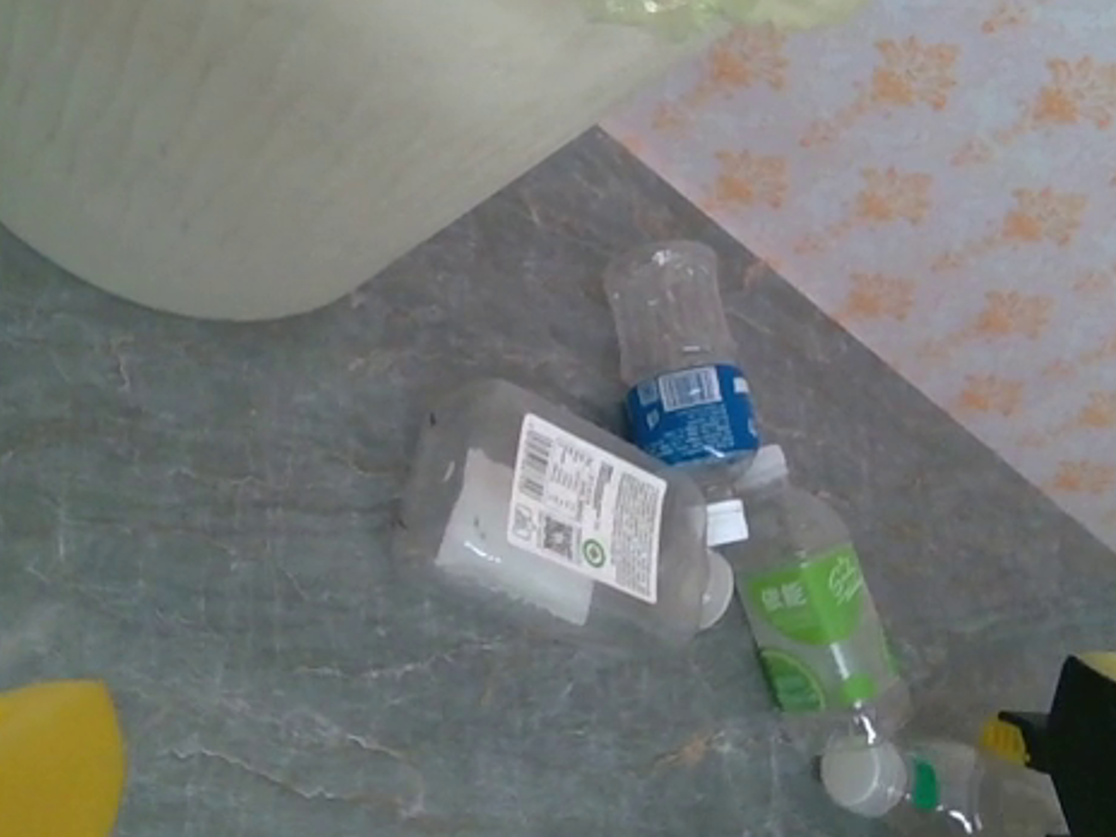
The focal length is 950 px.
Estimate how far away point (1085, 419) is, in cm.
74.7
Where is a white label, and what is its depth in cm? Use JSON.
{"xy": [588, 508], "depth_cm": 41.2}
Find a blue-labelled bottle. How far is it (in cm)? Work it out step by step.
Pixel: (689, 393)
Edges: (660, 244), (705, 491)
Size in pixels = √((705 - 660)² + (491 - 244)²) = 251 px
True size ≈ 13.2 cm
Distance = focal length · true size / size in pixels = 950 · 13.2 / 251 = 50.0 cm
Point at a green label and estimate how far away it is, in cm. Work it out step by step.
Pixel: (811, 602)
Edges: (763, 619), (864, 587)
Size in pixels = √((864 - 763)² + (619 - 587)²) = 106 px
True size ≈ 5.6 cm
Distance = focal length · true size / size in pixels = 950 · 5.6 / 106 = 50.2 cm
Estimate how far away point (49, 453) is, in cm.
32.9
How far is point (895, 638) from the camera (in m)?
0.61
